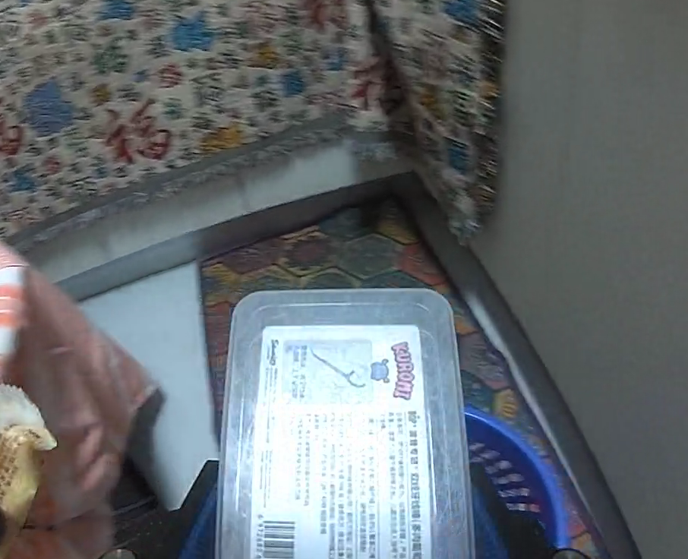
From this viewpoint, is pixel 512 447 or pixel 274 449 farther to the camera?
pixel 512 447

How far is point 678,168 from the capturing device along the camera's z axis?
273 mm

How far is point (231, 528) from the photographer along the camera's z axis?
0.09 m

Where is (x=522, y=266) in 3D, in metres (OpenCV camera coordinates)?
(0.236, -0.022, 0.587)

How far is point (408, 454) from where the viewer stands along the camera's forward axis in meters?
0.09

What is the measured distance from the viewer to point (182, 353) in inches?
32.40

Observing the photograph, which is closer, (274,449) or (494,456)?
(274,449)

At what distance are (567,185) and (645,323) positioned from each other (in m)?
0.16

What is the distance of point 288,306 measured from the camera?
0.370 feet

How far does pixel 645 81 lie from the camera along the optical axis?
277 millimetres

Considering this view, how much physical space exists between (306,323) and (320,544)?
51mm

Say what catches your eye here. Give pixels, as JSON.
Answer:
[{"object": "clear plastic box", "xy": [340, 474]}]

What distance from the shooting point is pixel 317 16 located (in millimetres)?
673

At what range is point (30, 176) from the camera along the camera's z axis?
0.69m

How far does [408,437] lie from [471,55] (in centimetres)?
50.1

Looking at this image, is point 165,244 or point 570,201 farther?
point 165,244

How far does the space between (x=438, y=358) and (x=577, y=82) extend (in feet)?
1.24

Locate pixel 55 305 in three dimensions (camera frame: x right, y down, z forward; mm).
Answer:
(-331, 20, 463)
